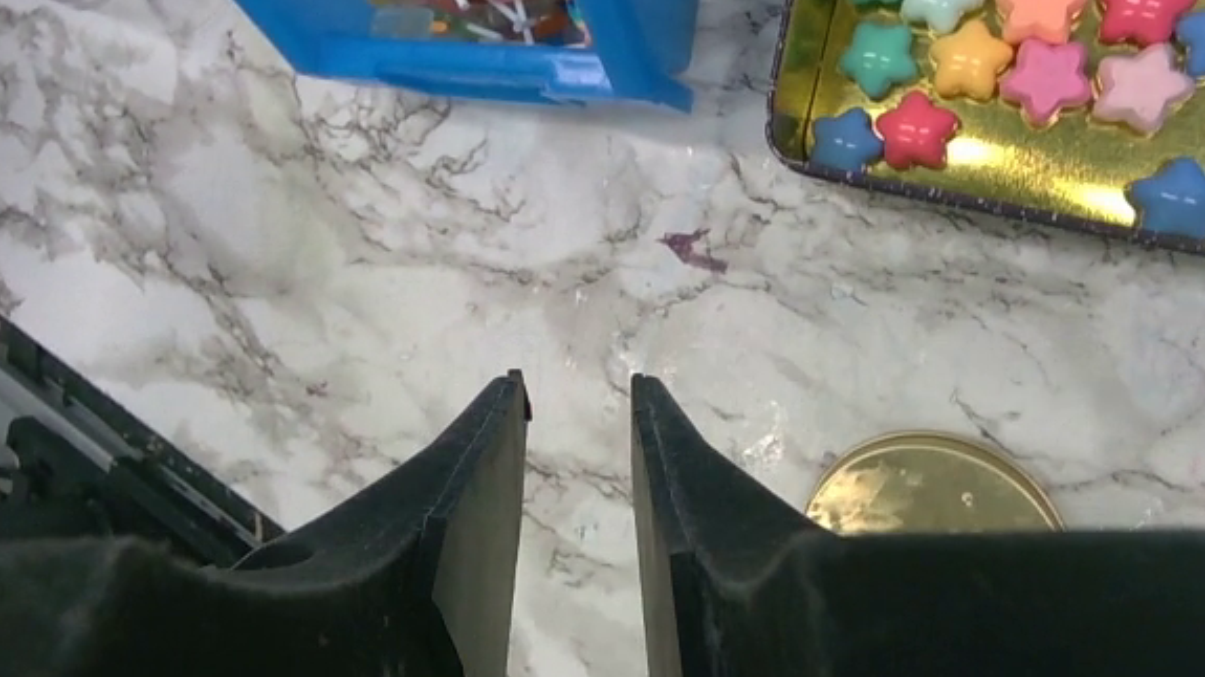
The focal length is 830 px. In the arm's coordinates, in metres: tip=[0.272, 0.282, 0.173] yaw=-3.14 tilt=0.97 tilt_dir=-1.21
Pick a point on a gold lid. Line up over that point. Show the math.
Gold lid: at (910, 481)
Going straight down, the gripper lands at: (798, 347)
Offset right in the picture ≈ 0.038 m
Offset up in the picture ≈ -0.042 m
Picture right, in the arm's axes = (cos(yaw), sin(yaw)) = (cos(-3.14), sin(-3.14)) = (-1.000, -0.002)
Picture up, in the arm's axes = (-sin(yaw), cos(yaw)) = (0.002, -1.000)
Move = offset right × picture right + offset up × picture up = 0.038 × (-1.000, -0.002) + (-0.042) × (0.002, -1.000) = (-0.038, 0.042) m
Goal = tip + move = (0.272, 0.282) + (-0.038, 0.042) = (0.234, 0.324) m
Distance to move = √((-0.038)² + 0.042²) = 0.057 m
Lined up before moving (within 0.02 m)? 0.057 ≥ 0.02, so no
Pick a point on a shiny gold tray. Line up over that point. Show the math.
Shiny gold tray: at (1059, 175)
Going straight down, the gripper lands at: (798, 347)
Offset right in the picture ≈ 0.082 m
Offset up in the picture ≈ 0.053 m
Picture right, in the arm's axes = (cos(yaw), sin(yaw)) = (cos(-3.14), sin(-3.14)) = (-1.000, -0.002)
Picture up, in the arm's axes = (-sin(yaw), cos(yaw)) = (0.002, -1.000)
Move = offset right × picture right + offset up × picture up = 0.082 × (-1.000, -0.002) + 0.053 × (0.002, -1.000) = (-0.082, -0.053) m
Goal = tip + move = (0.272, 0.282) + (-0.082, -0.053) = (0.190, 0.229) m
Distance to move = √((-0.082)² + (-0.053)²) = 0.098 m
Lined up before moving (within 0.02 m)? 0.098 ≥ 0.02, so no
